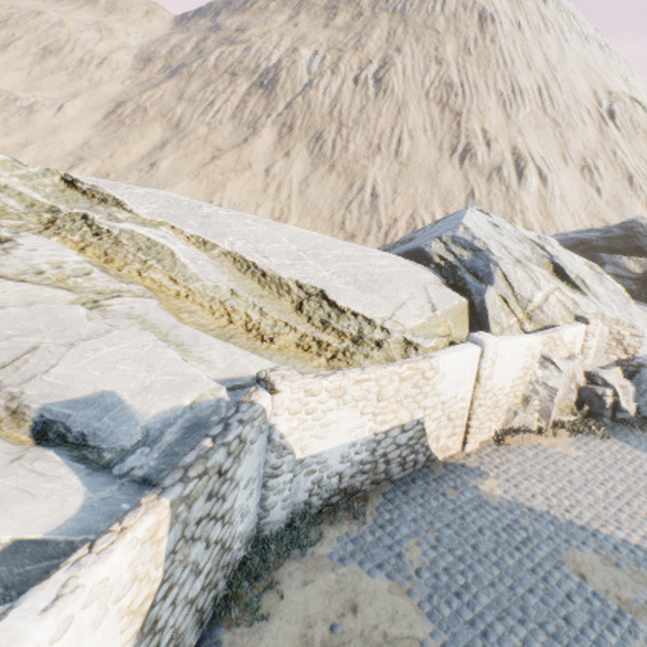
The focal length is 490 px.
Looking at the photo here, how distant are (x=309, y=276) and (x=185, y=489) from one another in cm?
900

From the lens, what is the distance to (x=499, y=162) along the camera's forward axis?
155 feet

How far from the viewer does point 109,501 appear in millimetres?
6945

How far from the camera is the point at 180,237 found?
45.4 feet

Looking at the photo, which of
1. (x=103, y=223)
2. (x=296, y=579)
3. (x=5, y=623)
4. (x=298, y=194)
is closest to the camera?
(x=5, y=623)

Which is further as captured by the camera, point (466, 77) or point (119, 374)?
point (466, 77)

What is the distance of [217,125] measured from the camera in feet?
177

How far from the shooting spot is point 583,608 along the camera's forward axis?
9.00m

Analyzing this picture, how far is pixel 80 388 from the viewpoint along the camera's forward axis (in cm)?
789

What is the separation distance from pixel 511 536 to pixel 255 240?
10.4m

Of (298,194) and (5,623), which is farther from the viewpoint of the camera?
(298,194)

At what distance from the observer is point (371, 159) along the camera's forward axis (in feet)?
158

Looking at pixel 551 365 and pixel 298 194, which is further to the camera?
pixel 298 194

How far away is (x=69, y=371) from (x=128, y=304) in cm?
353

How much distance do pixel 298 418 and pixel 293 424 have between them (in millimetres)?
133

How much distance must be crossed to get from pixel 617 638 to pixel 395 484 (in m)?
5.04

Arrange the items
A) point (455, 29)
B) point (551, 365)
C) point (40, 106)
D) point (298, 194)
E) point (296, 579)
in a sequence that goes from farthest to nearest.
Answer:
point (455, 29)
point (40, 106)
point (298, 194)
point (551, 365)
point (296, 579)

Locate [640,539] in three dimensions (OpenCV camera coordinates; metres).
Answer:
(7.13, 4.80, 10.84)

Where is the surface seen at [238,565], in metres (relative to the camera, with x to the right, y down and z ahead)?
(-1.39, 4.12, 9.26)

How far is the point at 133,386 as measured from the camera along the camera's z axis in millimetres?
8146

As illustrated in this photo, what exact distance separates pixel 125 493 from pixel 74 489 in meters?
0.66

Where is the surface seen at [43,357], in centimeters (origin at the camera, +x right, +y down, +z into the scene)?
(-416, 45, 802)

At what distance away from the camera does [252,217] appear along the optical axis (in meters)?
16.1
